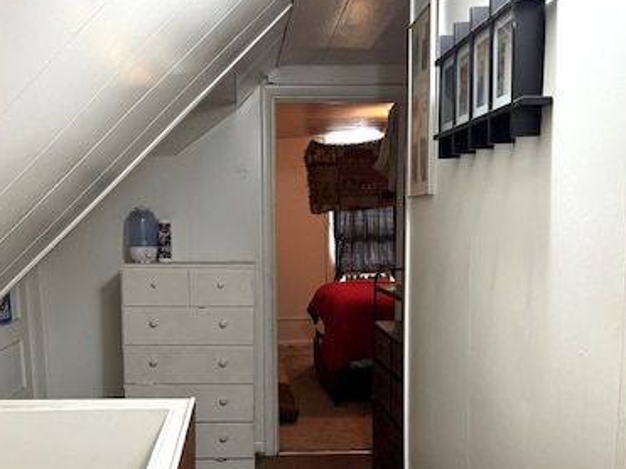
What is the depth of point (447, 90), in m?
1.916
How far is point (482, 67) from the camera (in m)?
1.601
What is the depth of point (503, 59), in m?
1.483
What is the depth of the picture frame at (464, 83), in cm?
175.1
